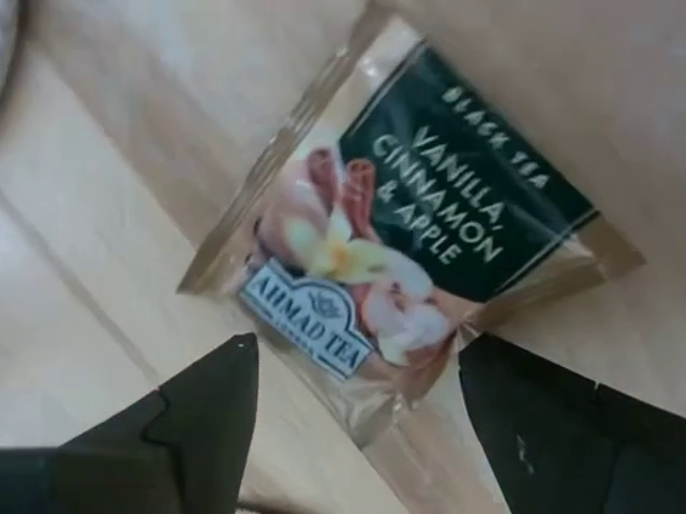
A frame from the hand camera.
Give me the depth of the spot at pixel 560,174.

Approx. 3.1 in.

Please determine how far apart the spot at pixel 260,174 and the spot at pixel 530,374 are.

Approx. 2.4 in.

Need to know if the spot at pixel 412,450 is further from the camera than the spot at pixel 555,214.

Yes.

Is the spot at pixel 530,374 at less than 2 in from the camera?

No.

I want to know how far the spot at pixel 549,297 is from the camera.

Approx. 3.4 in.

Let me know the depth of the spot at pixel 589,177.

Approx. 3.1 in.

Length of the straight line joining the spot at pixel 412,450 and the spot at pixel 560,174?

Approx. 2.8 in.

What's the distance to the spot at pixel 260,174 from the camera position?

Approx. 3.5 in.

